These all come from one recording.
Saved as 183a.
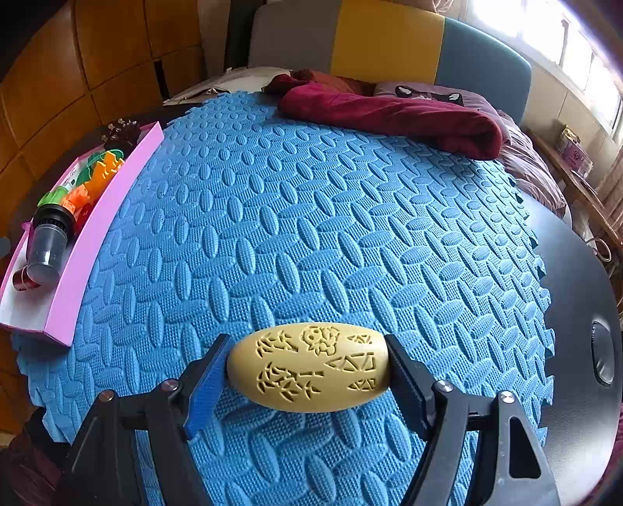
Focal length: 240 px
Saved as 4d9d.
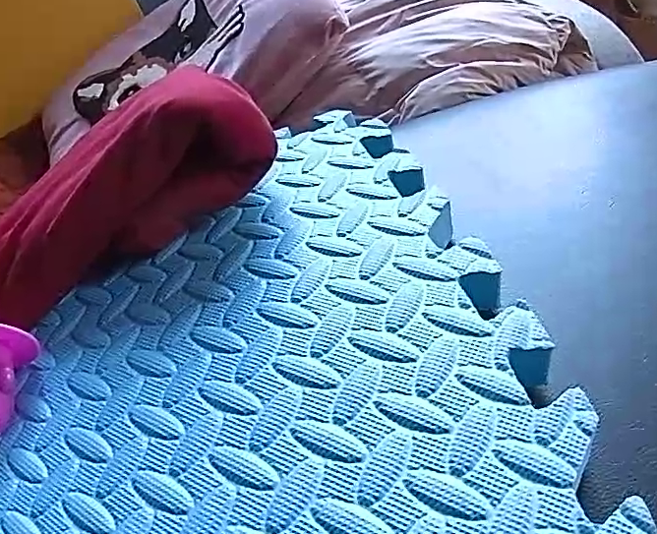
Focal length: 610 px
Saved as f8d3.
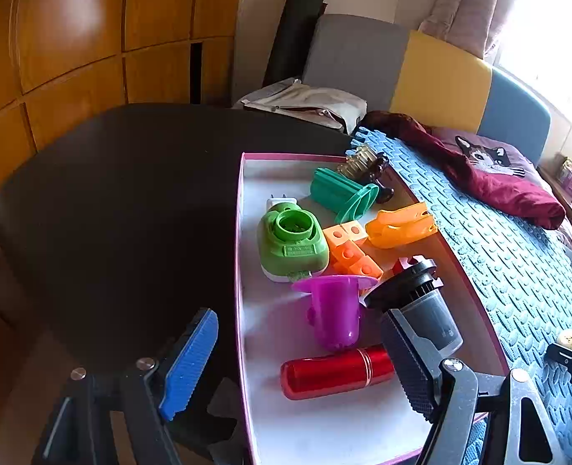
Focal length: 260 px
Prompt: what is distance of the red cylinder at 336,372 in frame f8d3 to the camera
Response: 12.4cm

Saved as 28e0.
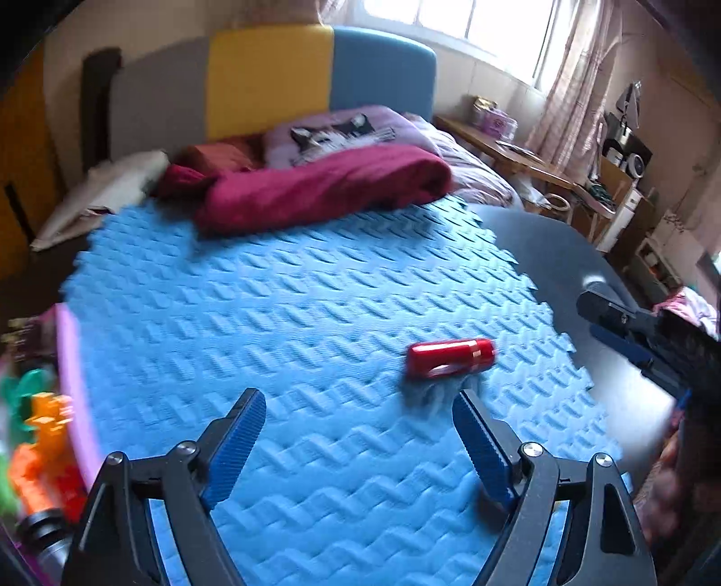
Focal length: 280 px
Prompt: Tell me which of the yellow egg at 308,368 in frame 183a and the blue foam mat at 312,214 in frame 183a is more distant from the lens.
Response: the blue foam mat

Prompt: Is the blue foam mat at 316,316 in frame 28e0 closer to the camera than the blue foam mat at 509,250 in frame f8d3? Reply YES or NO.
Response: YES

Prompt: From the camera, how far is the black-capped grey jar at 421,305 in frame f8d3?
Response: 13.8cm

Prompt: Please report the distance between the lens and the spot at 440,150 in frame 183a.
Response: 25.4cm

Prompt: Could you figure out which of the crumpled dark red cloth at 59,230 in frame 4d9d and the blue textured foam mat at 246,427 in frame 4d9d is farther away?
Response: the crumpled dark red cloth

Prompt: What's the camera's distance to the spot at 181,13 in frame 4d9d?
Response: 68.1cm

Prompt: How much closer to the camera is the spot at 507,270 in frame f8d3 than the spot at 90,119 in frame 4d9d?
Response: 42.3cm

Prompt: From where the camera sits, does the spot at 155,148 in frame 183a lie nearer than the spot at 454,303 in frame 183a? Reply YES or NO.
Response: NO

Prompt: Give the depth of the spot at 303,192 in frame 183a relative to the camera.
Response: 19.0cm

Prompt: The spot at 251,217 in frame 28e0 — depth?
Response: 25.4cm

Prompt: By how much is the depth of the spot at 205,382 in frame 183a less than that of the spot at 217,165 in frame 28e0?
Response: 33.0cm

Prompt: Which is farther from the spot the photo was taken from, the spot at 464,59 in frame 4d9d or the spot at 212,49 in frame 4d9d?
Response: the spot at 212,49 in frame 4d9d

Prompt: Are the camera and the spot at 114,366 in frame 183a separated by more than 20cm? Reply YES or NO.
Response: NO

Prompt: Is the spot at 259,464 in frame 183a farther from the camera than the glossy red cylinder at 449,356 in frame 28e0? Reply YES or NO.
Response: NO

